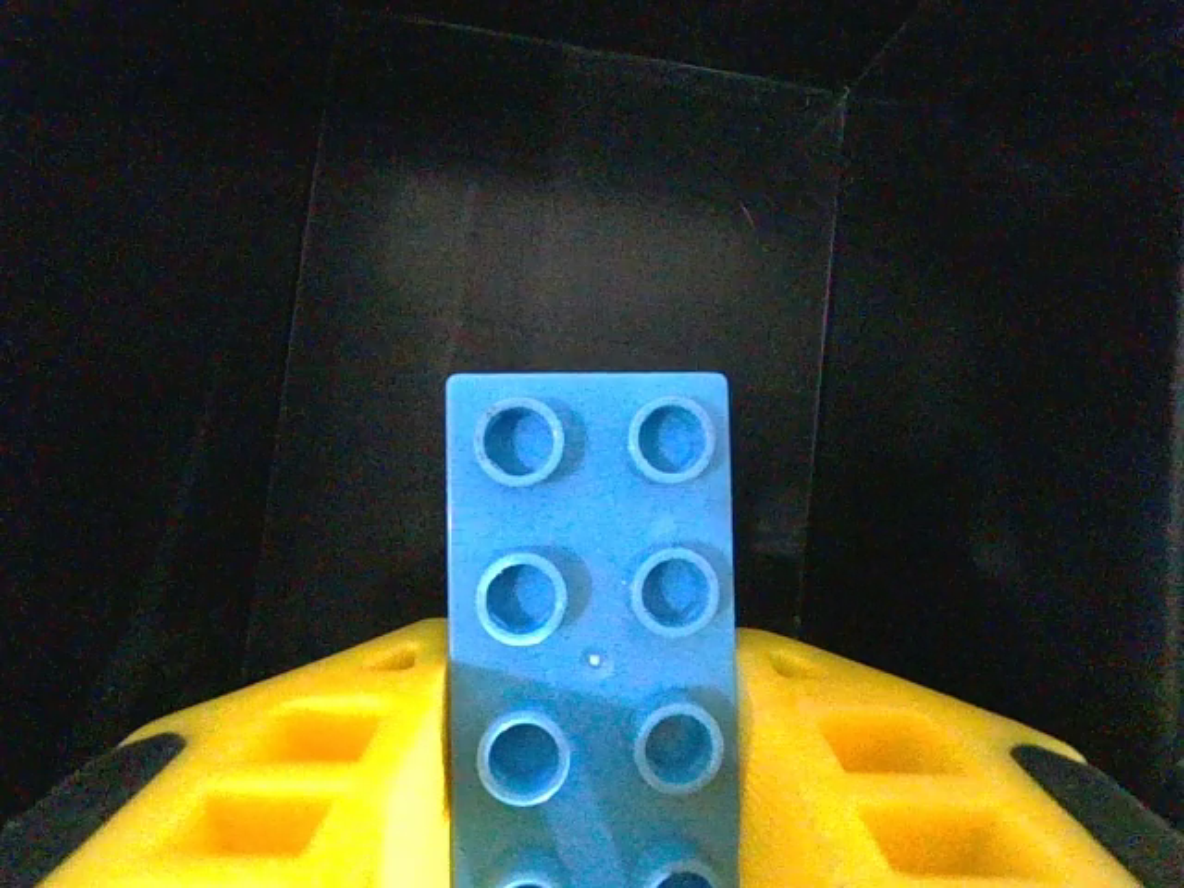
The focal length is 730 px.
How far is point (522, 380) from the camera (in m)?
0.079
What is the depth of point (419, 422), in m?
0.128
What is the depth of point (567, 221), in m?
0.134
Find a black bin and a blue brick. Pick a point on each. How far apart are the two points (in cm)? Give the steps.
Black bin: at (555, 224), depth ~ 13.4 cm
Blue brick: at (589, 555), depth ~ 7.8 cm
Difference across the image ~ 5.2 cm
Depth difference = 13.4 - 7.8 = 5.6 cm
Total distance = sqrt(difference across the image**2 + depth difference**2) = sqrt(5.2**2 + 5.6**2) = 7.6 cm
